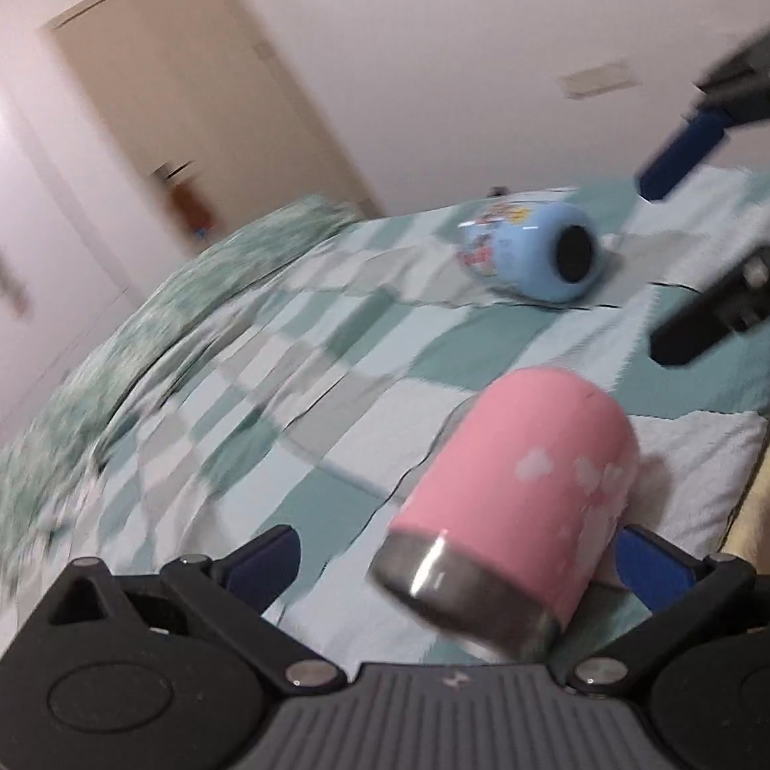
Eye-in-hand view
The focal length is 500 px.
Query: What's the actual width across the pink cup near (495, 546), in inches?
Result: 2.8 in.
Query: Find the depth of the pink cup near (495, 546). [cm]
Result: 14.8 cm.
